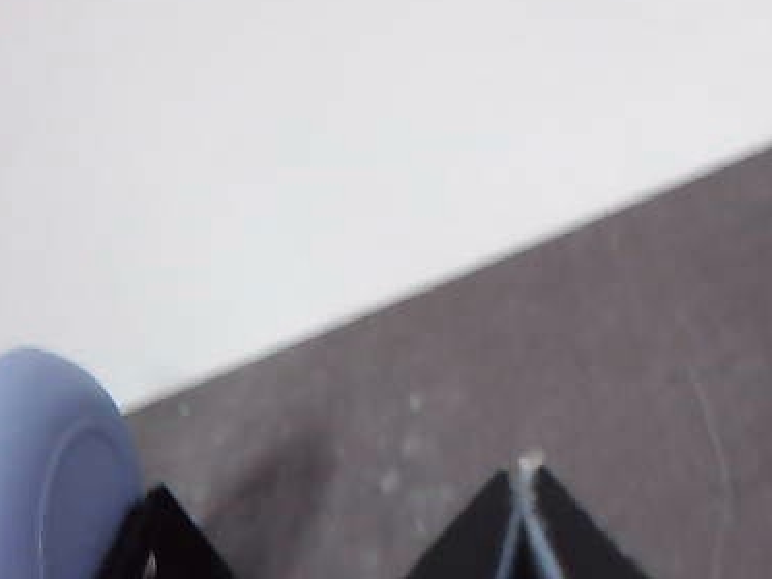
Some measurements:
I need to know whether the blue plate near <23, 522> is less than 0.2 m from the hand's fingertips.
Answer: no
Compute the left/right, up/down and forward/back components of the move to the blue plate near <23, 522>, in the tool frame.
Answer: 0.217 m to the left / 0.160 m down / 0.232 m forward
